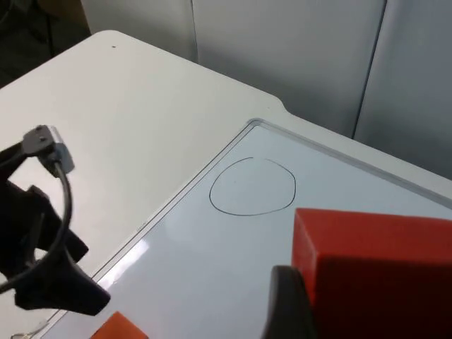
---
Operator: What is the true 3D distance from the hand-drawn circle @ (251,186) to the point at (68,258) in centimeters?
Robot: 37.1 centimeters
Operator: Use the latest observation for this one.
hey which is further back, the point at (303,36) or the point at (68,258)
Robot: the point at (303,36)
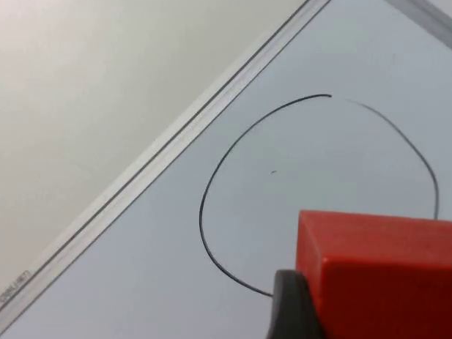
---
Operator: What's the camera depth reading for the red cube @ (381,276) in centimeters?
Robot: 8.2 centimeters
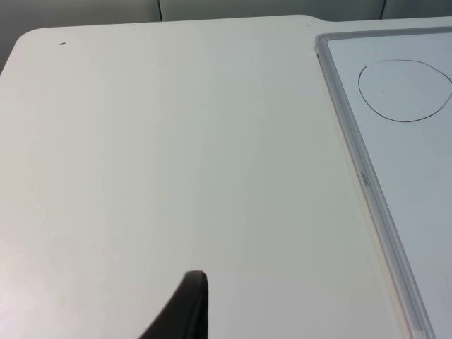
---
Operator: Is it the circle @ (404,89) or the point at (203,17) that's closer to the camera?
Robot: the circle @ (404,89)
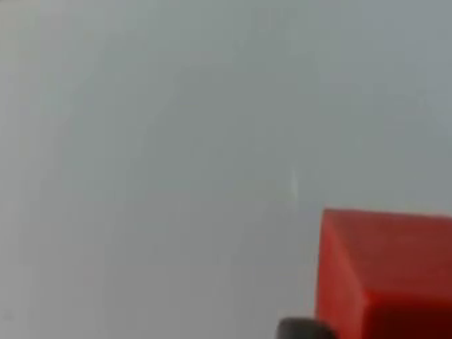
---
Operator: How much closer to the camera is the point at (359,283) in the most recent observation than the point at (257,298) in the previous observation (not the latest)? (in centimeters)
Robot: 31.1 centimeters
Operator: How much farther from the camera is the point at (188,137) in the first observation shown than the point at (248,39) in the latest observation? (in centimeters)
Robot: 42.7 centimeters
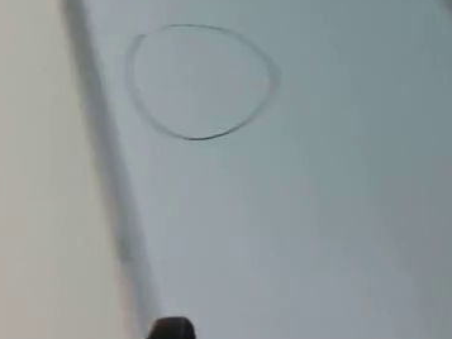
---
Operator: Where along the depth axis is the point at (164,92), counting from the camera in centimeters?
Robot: 60.4 centimeters
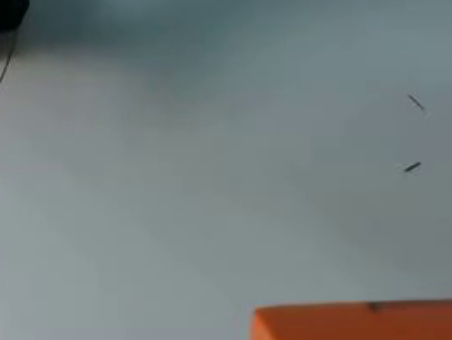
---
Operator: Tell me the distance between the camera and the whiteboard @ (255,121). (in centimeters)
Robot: 55.3 centimeters
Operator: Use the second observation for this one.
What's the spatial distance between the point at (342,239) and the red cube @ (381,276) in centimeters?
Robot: 1.4 centimeters
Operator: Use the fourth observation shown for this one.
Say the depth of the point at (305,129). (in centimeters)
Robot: 33.2 centimeters
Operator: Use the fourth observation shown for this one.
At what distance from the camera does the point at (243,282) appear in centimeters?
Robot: 32.2 centimeters
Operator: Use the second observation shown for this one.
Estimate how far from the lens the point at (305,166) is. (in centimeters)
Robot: 26.7 centimeters
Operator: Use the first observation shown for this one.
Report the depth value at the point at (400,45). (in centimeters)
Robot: 65.7 centimeters
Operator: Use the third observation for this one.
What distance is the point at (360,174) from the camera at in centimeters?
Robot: 50.1 centimeters
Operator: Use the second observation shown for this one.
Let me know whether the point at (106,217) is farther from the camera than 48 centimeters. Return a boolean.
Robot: false
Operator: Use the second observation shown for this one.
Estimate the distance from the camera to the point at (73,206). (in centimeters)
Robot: 26.7 centimeters
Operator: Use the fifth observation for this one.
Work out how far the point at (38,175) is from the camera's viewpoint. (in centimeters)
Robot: 53.2 centimeters
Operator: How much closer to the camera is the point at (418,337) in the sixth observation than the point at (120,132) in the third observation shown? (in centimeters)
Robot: 43.8 centimeters
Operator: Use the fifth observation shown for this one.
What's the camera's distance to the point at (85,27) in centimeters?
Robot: 63.8 centimeters
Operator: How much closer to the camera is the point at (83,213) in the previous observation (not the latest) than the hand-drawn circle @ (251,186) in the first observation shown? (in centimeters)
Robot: 15.5 centimeters
